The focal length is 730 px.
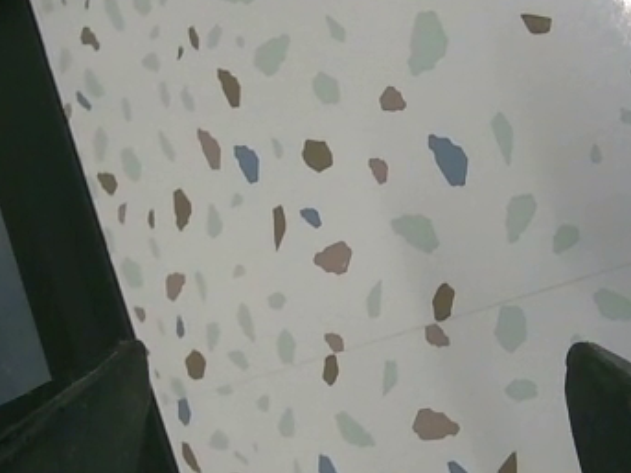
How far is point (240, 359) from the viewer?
13.06 inches

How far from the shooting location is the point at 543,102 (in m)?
0.20

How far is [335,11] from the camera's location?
0.26 m

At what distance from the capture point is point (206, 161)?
32.7 cm

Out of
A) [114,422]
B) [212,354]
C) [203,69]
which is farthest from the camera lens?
[212,354]

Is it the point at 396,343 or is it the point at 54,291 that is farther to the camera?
the point at 54,291

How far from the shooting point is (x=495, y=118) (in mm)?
216

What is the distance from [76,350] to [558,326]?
0.32 metres

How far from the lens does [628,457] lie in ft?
0.37

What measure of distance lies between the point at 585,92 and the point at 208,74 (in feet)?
0.56

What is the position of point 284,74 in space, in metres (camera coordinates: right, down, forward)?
(-0.012, -0.062, 0.281)

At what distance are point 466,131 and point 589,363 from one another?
0.351 ft

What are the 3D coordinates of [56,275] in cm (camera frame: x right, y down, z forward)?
(-15.7, 2.4, 44.9)

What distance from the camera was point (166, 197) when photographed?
1.163ft

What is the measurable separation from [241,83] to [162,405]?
185mm

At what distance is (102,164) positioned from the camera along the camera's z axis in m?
0.40

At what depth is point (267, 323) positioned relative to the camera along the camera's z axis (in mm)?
313

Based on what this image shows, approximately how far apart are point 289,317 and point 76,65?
0.20 meters

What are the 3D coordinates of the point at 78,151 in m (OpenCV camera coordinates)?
(-0.131, -0.047, 0.413)

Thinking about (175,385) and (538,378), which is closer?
(538,378)

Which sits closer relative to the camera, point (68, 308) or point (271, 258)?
point (271, 258)

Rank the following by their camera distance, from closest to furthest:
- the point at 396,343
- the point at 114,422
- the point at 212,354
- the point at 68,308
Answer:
the point at 114,422
the point at 396,343
the point at 212,354
the point at 68,308

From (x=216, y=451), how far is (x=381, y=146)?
0.19 metres
